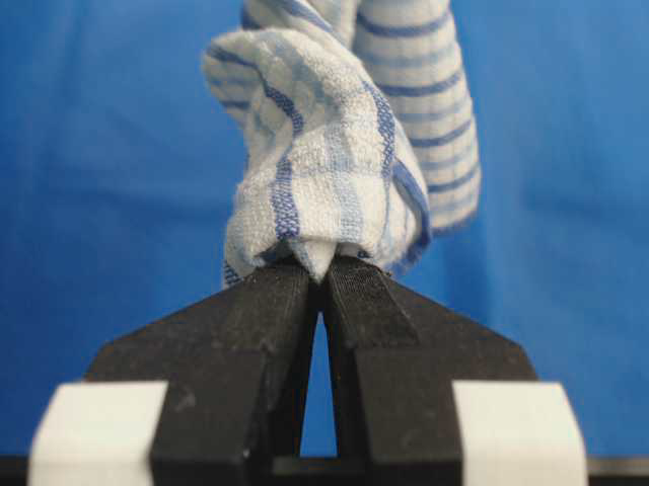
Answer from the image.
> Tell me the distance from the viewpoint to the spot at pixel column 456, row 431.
roughly 7.1 centimetres
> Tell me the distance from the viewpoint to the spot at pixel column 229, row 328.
roughly 10.0 centimetres
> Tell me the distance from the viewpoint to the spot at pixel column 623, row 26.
roughly 54.3 centimetres
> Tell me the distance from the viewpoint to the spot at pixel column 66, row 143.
roughly 47.9 centimetres
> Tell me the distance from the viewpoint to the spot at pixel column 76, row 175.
roughly 46.7 centimetres
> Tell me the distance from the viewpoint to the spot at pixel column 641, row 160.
roughly 48.3 centimetres
